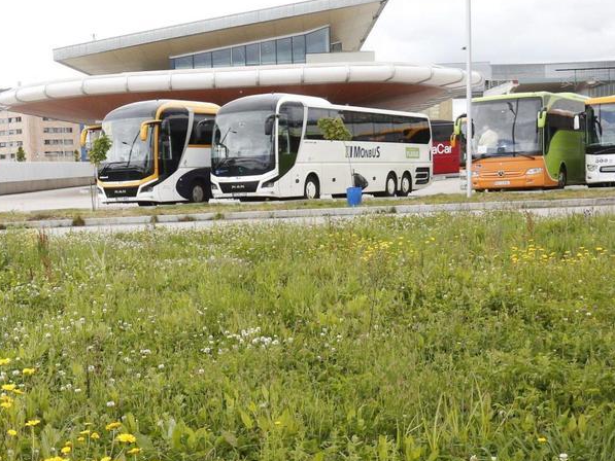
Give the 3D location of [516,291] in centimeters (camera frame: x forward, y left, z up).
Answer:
(594, -174, -51)

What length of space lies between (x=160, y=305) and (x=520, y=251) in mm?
4040

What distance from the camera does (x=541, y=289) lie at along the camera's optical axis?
626cm

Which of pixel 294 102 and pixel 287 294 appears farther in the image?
pixel 294 102

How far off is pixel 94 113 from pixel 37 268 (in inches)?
1864

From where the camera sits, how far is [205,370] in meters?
4.38

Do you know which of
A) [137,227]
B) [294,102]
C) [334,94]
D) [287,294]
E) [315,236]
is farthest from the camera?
[334,94]

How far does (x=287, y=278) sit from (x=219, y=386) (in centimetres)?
286

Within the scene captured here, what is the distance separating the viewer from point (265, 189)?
2224cm

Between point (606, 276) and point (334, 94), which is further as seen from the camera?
point (334, 94)

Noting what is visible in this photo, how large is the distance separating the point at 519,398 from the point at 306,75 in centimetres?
4045

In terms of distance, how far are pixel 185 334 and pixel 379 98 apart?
46564 millimetres

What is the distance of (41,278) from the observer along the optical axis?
728cm

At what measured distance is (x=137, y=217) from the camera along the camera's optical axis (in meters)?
18.1

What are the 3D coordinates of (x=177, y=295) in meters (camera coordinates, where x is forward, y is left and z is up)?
(6.28, 1.17, -0.59)

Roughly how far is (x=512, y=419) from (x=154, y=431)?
1824 mm

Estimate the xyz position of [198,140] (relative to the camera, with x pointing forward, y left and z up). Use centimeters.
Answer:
(2541, 398, 328)

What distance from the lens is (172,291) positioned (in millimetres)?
6541

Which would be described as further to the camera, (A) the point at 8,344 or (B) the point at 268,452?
(A) the point at 8,344

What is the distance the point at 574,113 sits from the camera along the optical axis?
2586cm

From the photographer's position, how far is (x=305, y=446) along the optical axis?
336cm

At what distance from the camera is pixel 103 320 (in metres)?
5.66

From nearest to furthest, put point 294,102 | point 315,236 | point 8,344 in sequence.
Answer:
point 8,344, point 315,236, point 294,102
